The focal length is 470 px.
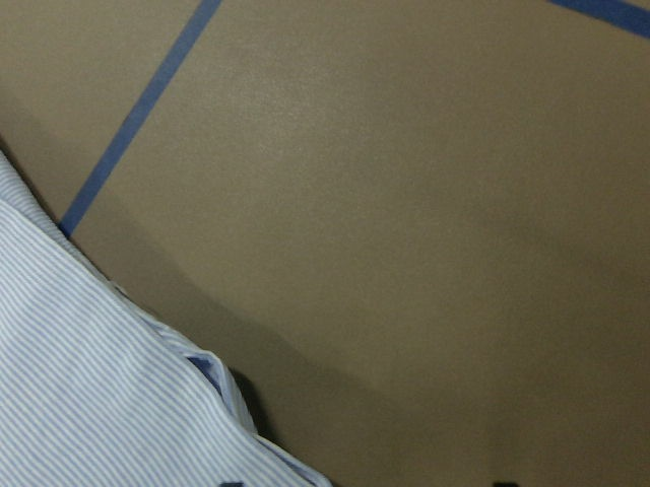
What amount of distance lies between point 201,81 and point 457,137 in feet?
0.392

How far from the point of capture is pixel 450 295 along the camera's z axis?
0.168 m

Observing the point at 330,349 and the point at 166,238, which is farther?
the point at 166,238

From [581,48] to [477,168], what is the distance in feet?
0.189

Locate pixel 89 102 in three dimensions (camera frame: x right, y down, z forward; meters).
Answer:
(-0.118, -0.070, 0.235)

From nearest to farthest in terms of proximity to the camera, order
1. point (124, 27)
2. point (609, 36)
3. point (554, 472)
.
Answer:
1. point (554, 472)
2. point (609, 36)
3. point (124, 27)

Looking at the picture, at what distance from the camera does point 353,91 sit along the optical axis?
0.194 meters

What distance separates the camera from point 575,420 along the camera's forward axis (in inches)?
5.89

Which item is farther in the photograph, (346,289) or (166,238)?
(166,238)

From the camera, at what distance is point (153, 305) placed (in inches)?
7.95

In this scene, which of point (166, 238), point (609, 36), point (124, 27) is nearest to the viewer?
point (609, 36)

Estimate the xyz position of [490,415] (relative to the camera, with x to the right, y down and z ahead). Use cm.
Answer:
(5.5, 5.8, 15.7)

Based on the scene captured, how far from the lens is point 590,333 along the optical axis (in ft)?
0.502

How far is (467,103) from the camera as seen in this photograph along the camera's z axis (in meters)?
0.179

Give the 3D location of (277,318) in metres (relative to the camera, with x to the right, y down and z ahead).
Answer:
(-0.019, 0.030, 0.184)

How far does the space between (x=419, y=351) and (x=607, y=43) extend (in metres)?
0.130

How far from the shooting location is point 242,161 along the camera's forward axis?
7.99 inches

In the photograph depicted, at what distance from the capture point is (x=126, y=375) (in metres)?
0.187

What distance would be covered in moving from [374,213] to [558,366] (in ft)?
0.270

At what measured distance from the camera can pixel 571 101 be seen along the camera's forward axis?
0.552 ft

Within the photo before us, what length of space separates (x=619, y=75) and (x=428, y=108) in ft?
0.218

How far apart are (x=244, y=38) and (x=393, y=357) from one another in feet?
0.510

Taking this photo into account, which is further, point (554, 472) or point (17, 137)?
point (17, 137)
